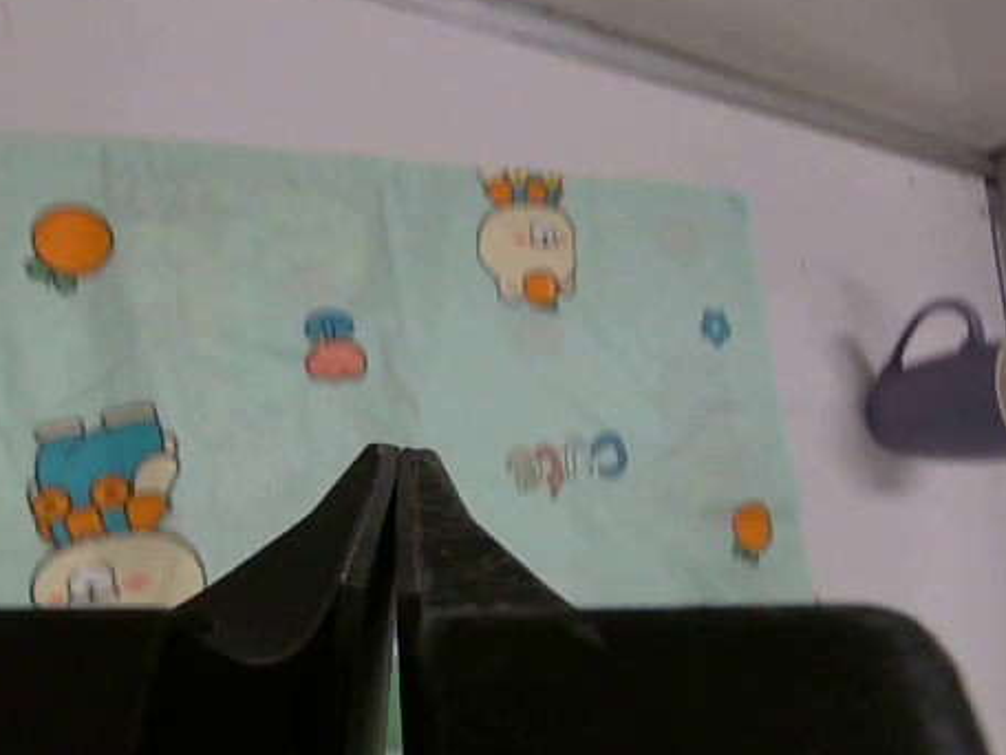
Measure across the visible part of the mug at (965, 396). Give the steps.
True span ≈ 10.5 cm
Edge pixels: (963, 457), (969, 304)
Span in the image = √((969 − 963)² + (457 − 304)²) = 153 px
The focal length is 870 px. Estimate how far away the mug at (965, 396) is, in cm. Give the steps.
Depth = focal length × true span ÷ span in the image = 870 × 10.5 ÷ 153 = 59.7 cm
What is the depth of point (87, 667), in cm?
3.3
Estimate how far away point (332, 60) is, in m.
0.478
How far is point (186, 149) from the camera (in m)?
0.428
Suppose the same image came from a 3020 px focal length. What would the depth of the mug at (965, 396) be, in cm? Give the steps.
Depth = focal length × true span ÷ span in the image = 3020 × 10.5 ÷ 153 = 207.3 cm
